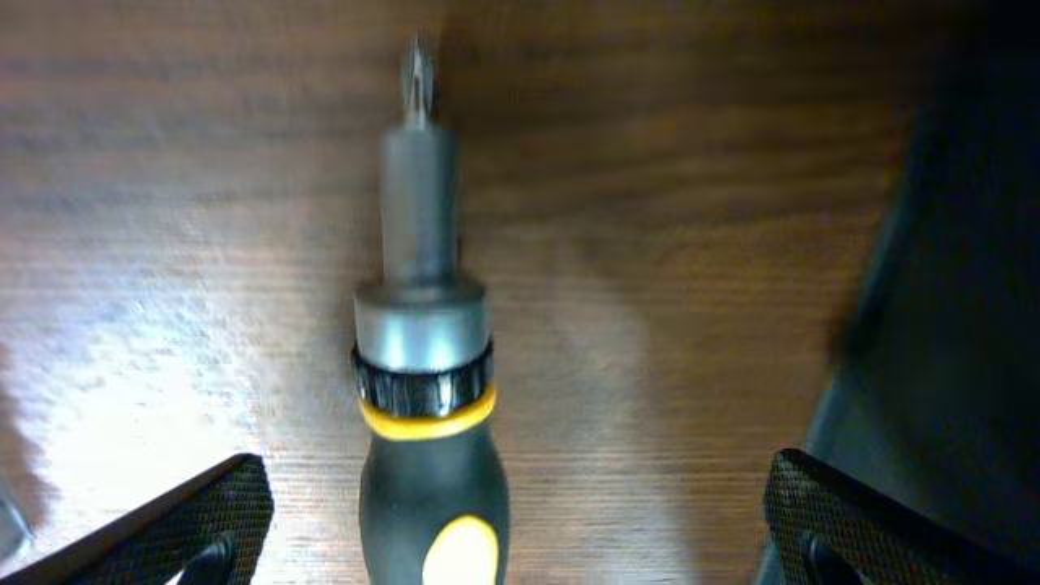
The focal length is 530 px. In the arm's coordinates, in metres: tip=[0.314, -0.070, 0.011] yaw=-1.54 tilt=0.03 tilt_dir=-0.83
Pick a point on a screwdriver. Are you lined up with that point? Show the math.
Screwdriver: pixel (434, 493)
Going straight down, the gripper lands at: (516, 452)
Gap right in the image ≈ -0.014 m
Gap up in the image ≈ 0.002 m
Image right, in the arm's axes = (cos(yaw), sin(yaw)) = (cos(-1.54), sin(-1.54)) = (0.031, -1.000)
Image up, in the arm's axes = (-sin(yaw), cos(yaw)) = (1.000, 0.031)
Move = gap right × image right + gap up × image up = -0.014 × (0.031, -1.000) + 0.002 × (1.000, 0.031) = (0.002, 0.014) m
Target = tip + move = (0.314, -0.070) + (0.002, 0.014) = (0.316, -0.056) m
Distance to move = √(0.002² + 0.014²) = 0.014 m
Lined up (within 0.02 m)? 0.014 < 0.02, so yes
